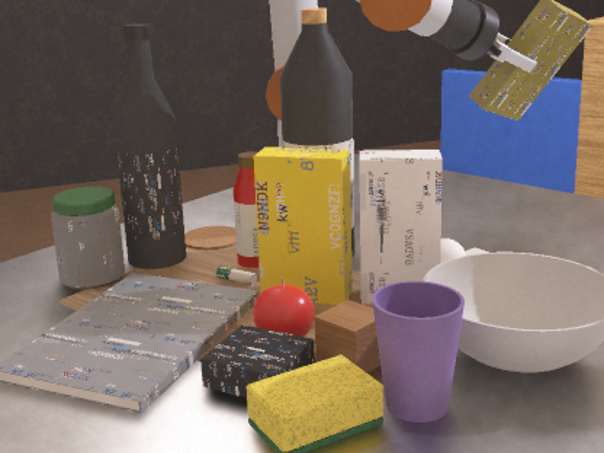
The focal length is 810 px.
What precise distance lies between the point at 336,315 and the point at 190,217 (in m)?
0.495

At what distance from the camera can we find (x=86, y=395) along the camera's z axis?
0.735 m

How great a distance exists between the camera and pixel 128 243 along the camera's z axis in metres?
1.031

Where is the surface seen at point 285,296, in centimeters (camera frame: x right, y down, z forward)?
(-1.7, 6.9, 80.4)

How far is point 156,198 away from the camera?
99.6 centimetres

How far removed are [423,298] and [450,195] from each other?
58.2 centimetres

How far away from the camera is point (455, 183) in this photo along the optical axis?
1.332 m

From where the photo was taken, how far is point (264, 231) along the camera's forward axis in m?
0.902

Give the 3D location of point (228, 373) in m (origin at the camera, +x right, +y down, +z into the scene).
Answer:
(-0.066, 0.132, 0.734)

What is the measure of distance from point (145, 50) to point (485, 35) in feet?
1.507

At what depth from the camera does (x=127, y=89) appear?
3.192 ft

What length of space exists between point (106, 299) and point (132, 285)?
0.147 feet

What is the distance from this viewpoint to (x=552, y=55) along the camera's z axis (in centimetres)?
119.0

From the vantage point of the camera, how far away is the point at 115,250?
3.193 feet

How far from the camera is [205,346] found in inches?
32.09

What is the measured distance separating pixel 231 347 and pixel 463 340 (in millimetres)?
212

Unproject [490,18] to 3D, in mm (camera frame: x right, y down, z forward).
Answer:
(255, -282, 1099)
